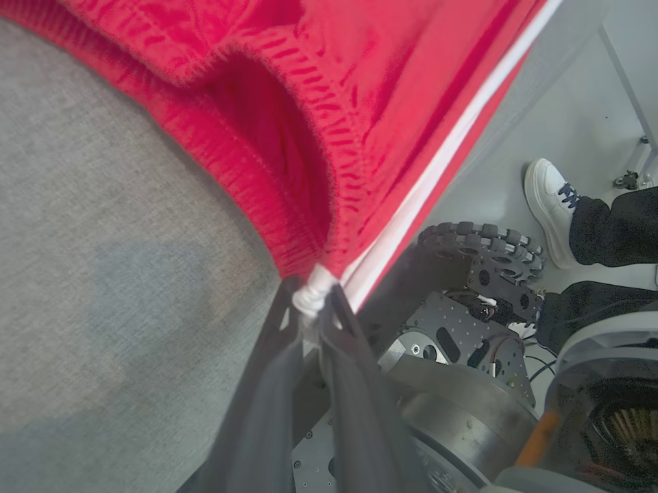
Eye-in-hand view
1. Give me the depth of the spot at (150, 303). Give it in centimeters.
11.5 cm
2. distance from the spot at (80, 461) to the spot at (51, 470) in centimeters?
0.8 cm
3. which one is more distant the spot at (271, 350) or the spot at (51, 470)
The spot at (51, 470)
